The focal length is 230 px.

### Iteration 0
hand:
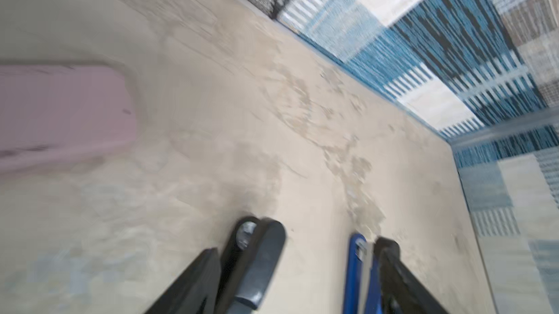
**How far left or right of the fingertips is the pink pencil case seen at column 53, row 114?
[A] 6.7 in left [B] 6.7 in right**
A


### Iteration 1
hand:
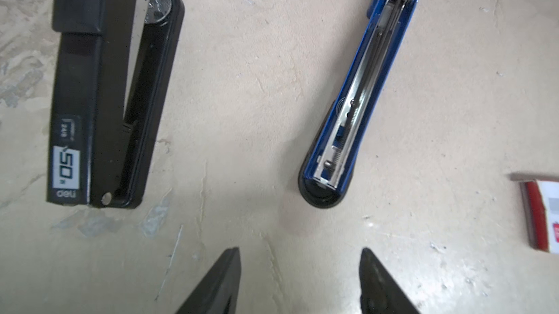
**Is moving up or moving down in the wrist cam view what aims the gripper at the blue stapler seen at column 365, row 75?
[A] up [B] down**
A


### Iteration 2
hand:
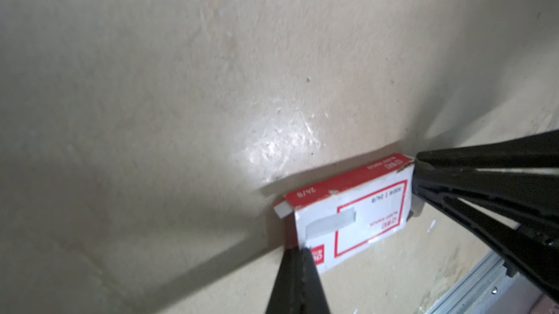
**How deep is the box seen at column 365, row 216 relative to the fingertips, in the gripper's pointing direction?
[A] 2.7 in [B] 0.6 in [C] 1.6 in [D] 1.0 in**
B

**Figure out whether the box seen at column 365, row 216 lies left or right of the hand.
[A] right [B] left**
A


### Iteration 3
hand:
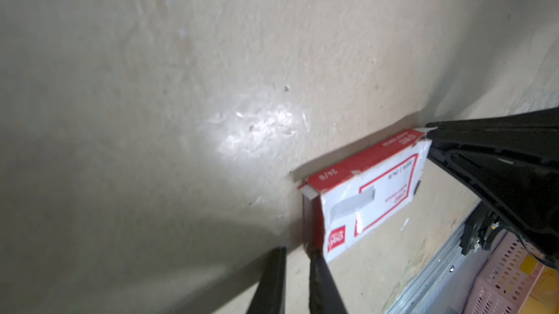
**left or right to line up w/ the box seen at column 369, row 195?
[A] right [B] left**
A

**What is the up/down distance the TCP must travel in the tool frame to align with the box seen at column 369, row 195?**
0.7 in up.


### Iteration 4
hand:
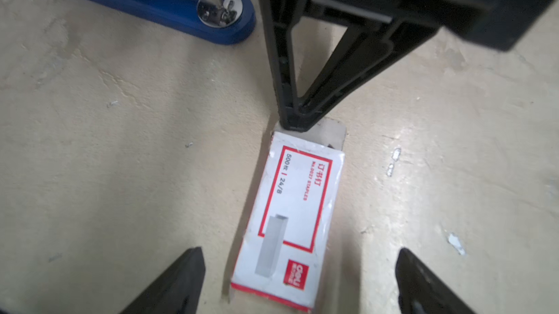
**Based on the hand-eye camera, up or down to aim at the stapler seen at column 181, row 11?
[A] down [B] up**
B

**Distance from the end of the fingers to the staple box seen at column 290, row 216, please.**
0.8 in.

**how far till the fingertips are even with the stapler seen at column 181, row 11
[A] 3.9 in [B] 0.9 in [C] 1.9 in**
A


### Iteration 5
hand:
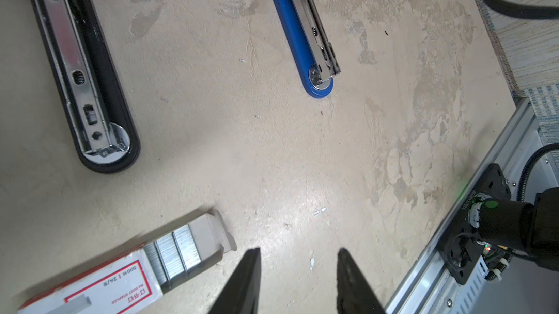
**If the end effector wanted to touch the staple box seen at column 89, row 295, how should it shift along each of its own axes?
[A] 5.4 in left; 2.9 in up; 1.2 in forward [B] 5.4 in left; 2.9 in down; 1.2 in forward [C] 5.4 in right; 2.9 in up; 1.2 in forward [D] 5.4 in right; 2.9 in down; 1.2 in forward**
B

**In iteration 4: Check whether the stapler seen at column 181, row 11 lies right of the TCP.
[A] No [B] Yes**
A

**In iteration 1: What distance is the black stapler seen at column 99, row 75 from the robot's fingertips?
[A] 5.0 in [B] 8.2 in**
A

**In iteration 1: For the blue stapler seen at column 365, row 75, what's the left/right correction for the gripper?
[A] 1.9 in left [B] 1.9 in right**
B

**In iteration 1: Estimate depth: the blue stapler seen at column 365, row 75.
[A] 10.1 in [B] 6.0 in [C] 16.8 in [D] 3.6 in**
B

